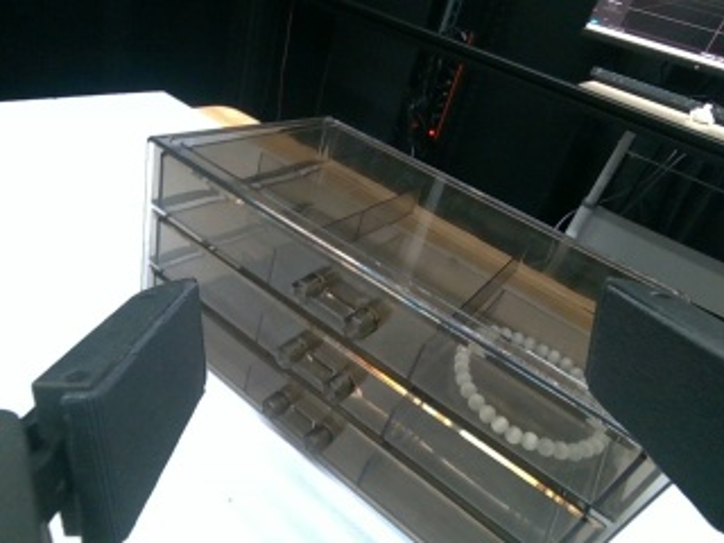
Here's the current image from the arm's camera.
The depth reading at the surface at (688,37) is 128.8 centimeters.
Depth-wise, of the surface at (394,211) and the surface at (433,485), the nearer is the surface at (433,485).
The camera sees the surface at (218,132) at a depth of 24.5 centimeters.
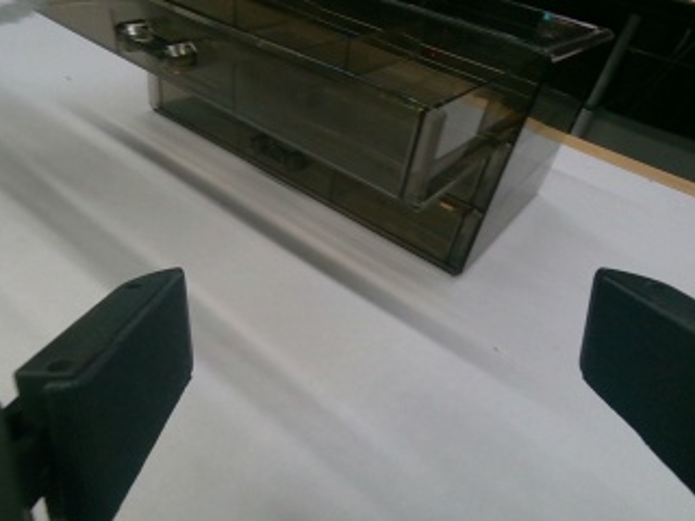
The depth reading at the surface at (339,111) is 14.1 centimeters.
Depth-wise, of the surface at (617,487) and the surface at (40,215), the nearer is the surface at (617,487).
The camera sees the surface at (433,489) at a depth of 14.6 centimeters.
